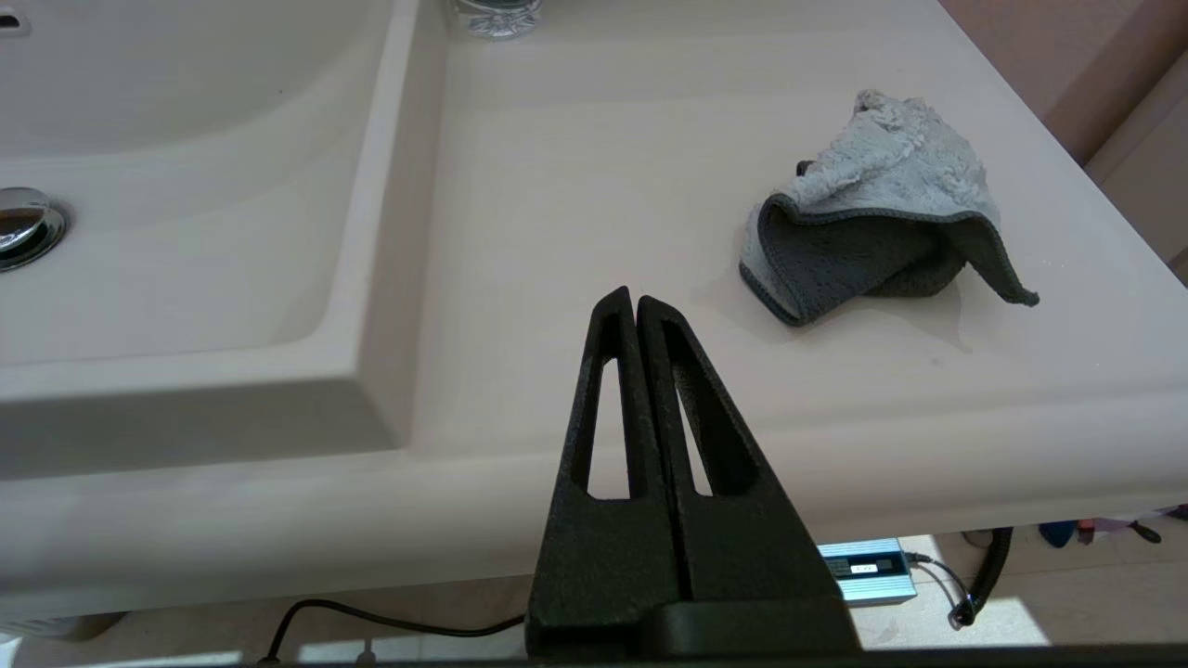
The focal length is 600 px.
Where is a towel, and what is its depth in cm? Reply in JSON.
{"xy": [880, 219], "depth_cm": 25.9}
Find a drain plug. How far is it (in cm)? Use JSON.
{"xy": [34, 224], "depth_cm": 37.2}
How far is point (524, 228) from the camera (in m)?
0.31
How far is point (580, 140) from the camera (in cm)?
34.4
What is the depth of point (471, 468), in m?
0.24
